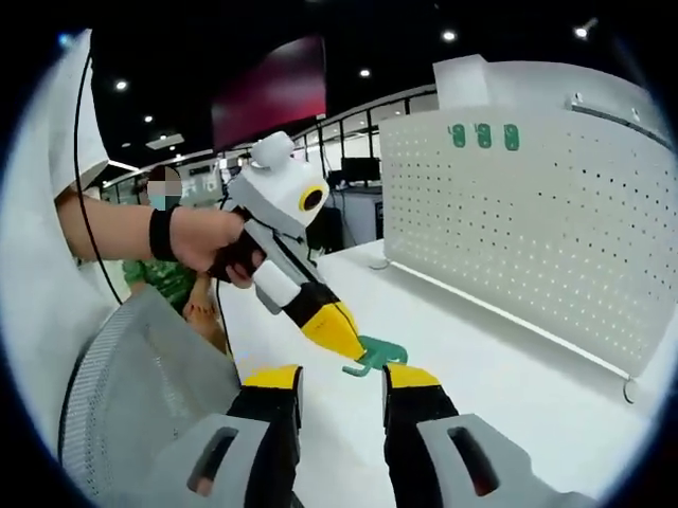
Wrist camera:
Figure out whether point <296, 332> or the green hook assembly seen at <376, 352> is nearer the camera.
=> the green hook assembly seen at <376, 352>
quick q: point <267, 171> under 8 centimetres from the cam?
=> nope
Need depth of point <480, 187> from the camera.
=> about 32.0 centimetres
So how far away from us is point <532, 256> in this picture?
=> about 26.7 centimetres
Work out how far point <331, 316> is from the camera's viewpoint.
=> about 14.8 centimetres
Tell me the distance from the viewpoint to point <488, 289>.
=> about 35.8 centimetres
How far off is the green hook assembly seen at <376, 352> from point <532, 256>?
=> about 31.5 centimetres
